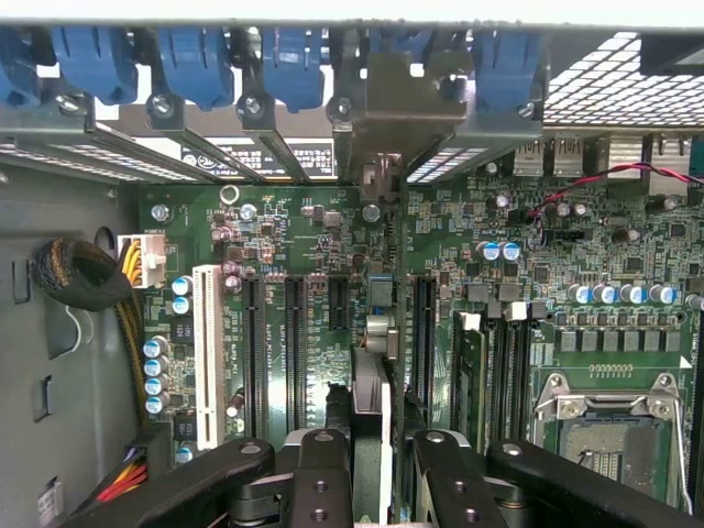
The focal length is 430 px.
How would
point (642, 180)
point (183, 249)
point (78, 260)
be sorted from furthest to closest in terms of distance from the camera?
point (183, 249) → point (642, 180) → point (78, 260)

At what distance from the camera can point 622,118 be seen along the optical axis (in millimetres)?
158

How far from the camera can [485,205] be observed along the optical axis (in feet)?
0.679

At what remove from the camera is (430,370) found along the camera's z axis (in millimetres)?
210

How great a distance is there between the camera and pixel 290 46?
0.081m

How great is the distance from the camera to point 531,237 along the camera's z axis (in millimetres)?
208

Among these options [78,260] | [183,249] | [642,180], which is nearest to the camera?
[78,260]

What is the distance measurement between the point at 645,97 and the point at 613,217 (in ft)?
0.288

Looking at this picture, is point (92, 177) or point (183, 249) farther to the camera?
point (183, 249)

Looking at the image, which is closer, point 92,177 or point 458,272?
point 92,177

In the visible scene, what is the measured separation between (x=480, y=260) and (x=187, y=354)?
14.9 centimetres

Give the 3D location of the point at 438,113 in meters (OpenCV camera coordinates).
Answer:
(0.019, -0.033, 0.093)

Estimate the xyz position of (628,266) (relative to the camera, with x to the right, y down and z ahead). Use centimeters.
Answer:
(13.6, -0.1, 21.0)

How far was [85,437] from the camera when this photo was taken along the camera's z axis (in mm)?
175

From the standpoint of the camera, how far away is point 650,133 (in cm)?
17.4

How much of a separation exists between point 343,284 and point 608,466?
0.164 meters

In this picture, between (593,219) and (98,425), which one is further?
(593,219)

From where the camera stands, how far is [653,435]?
21.5 centimetres

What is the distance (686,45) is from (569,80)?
54 mm

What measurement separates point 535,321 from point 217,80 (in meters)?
0.169

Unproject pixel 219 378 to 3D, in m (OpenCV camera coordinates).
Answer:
(-0.062, 0.052, 0.204)

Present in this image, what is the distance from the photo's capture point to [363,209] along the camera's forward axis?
206 millimetres

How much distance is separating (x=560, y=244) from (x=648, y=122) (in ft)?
0.212
